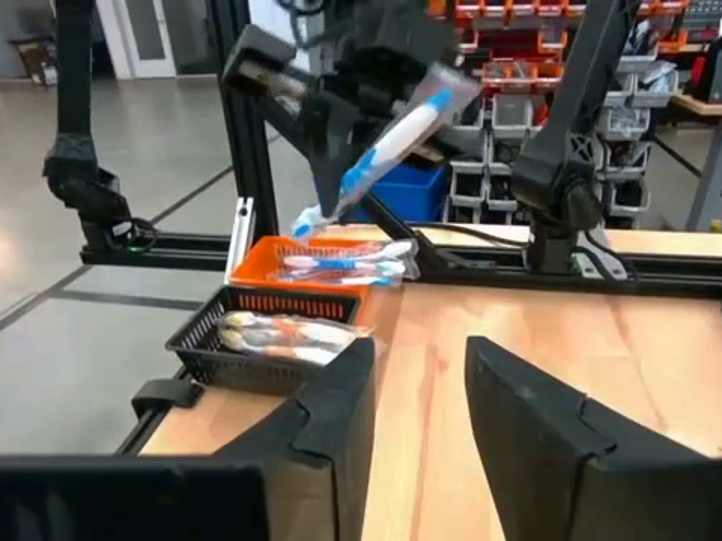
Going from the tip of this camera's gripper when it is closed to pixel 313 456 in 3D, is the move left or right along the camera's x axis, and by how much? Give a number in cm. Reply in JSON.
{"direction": "left", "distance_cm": 1.8}

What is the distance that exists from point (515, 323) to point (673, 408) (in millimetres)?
167

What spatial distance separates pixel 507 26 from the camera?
1.996 meters

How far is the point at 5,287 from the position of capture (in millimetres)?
2389

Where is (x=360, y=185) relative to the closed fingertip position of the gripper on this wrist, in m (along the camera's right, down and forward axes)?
(-0.013, -0.077, 0.221)

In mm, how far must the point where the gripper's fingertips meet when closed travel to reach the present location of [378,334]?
417

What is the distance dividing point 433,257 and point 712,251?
0.371 meters

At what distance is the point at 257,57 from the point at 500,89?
200.7 cm

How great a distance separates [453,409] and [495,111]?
1.935 meters

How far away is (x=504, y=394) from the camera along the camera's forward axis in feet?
0.261

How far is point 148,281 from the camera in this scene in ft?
7.874

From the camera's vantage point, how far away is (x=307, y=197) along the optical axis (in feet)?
9.911

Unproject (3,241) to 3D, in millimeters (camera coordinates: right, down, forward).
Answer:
(-2114, -173, 2884)

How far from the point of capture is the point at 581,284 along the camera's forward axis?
0.568 m

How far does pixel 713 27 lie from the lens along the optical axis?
70.42 inches

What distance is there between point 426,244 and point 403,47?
0.317 metres

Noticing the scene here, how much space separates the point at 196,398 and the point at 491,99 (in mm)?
2008

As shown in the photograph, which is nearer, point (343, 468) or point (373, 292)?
point (343, 468)

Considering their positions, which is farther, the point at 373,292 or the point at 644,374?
the point at 373,292

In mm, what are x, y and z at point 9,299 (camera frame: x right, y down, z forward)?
(-1648, 138, 2285)

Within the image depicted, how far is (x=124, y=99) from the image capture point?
5304mm

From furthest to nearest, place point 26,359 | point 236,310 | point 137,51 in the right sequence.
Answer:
point 137,51
point 26,359
point 236,310

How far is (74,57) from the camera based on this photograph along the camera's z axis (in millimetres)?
579

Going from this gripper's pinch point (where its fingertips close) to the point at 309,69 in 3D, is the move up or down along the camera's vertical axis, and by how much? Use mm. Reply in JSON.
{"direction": "up", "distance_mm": 157}

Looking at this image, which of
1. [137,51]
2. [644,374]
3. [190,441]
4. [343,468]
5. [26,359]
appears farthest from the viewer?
[137,51]

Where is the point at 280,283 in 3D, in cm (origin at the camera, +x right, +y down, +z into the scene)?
(-8.4, 1.4, 51.3)

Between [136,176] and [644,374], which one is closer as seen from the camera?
[644,374]
